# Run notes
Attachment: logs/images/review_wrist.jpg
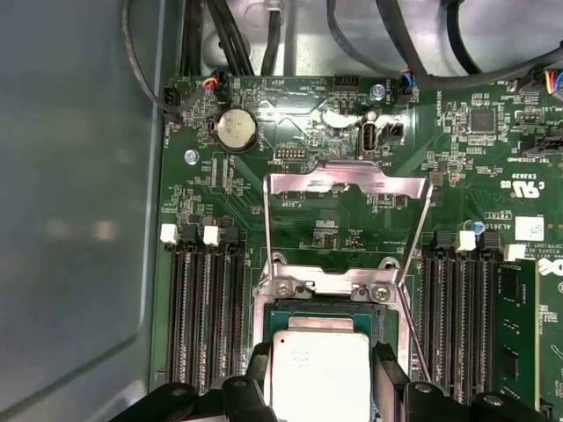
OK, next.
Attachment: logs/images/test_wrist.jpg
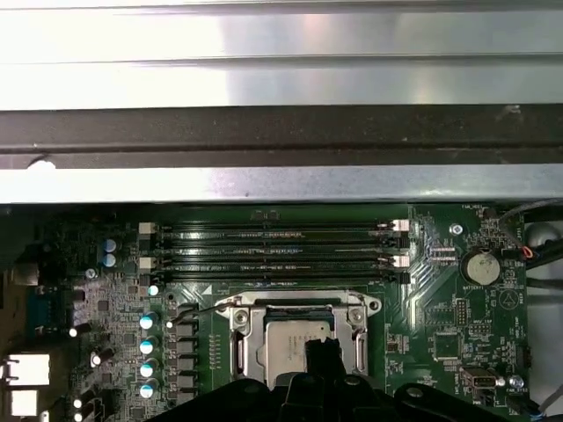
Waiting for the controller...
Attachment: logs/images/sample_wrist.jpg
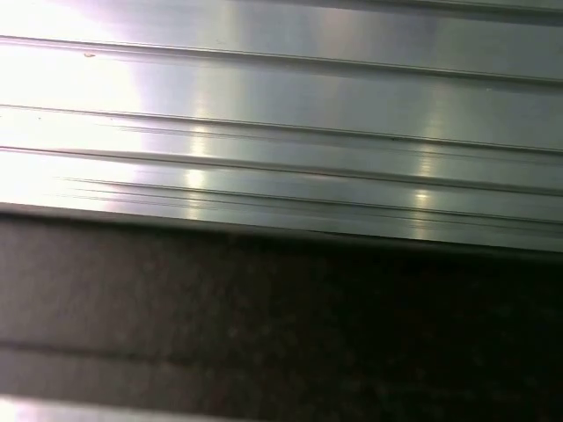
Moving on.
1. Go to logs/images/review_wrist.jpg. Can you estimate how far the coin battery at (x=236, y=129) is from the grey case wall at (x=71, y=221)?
I get 9 cm.
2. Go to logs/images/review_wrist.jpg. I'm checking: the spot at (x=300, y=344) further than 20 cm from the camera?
no
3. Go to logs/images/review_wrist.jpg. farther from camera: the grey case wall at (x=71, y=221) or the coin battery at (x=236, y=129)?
The coin battery is further away.
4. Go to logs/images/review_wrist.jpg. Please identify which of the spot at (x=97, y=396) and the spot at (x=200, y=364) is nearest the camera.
The spot at (x=97, y=396), it seems.
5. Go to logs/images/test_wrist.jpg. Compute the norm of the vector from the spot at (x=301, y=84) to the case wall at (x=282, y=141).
19 cm
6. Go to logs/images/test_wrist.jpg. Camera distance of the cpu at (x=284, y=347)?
Approximately 21 cm.
